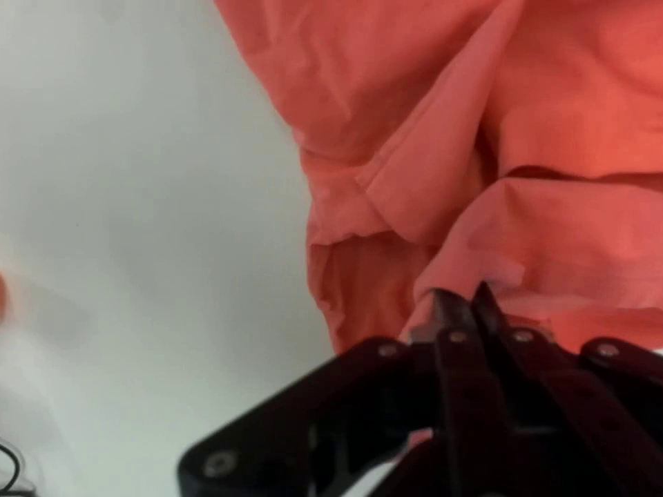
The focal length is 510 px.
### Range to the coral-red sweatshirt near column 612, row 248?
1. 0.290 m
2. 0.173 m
2. 0.173 m

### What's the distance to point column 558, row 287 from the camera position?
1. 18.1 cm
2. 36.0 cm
1. 18.1 cm

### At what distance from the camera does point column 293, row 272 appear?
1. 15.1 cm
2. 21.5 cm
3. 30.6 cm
3. 30.6 cm

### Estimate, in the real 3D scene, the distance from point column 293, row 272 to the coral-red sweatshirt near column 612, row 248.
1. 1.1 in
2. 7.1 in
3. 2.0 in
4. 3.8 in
2. 7.1 in

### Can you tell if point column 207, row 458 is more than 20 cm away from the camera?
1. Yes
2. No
2. No

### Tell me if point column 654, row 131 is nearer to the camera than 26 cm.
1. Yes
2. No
1. Yes

